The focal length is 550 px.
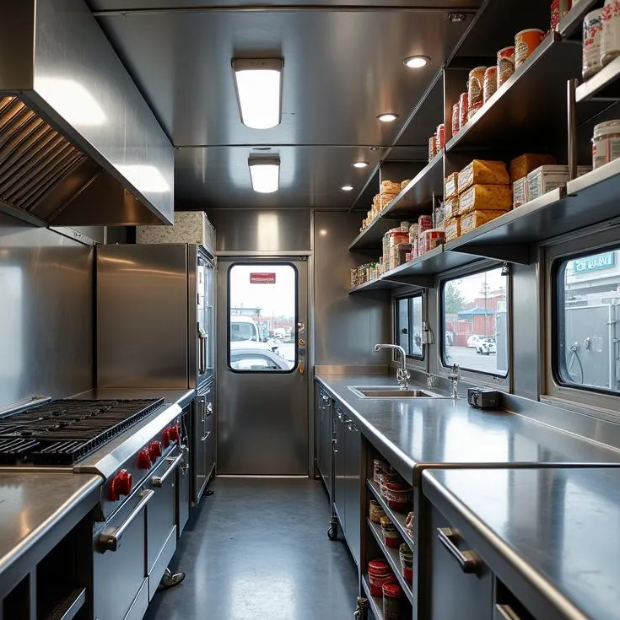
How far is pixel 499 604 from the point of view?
1080mm

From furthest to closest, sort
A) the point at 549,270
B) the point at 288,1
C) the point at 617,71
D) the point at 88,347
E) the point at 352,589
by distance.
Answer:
1. the point at 88,347
2. the point at 352,589
3. the point at 549,270
4. the point at 288,1
5. the point at 617,71

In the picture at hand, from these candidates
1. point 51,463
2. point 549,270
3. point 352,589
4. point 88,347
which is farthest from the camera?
point 88,347

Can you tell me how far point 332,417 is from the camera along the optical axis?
3.75m

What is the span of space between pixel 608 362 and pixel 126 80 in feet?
7.21

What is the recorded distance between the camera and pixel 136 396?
333 centimetres

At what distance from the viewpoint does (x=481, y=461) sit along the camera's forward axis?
1637 millimetres

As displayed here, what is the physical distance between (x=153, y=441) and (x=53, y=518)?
110cm

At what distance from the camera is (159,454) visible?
7.88 ft

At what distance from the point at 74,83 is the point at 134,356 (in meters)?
2.30

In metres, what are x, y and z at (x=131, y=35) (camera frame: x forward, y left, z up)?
(2.14, 0.70, 1.07)

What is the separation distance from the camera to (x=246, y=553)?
3216mm

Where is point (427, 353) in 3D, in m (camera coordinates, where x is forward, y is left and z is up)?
(4.03, -0.83, -0.31)

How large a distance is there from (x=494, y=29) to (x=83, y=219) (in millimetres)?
2080

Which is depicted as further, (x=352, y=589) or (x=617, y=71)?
(x=352, y=589)

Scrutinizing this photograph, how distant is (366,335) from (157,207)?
2738 millimetres

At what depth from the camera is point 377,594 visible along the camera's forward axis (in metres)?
2.35

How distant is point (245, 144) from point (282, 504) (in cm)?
265

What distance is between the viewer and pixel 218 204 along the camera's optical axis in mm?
4925

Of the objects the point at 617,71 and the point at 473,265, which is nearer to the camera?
the point at 617,71

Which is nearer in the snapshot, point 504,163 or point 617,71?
point 617,71

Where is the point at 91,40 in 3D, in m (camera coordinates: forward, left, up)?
(1.92, 0.77, 0.95)

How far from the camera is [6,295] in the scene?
2.39 m
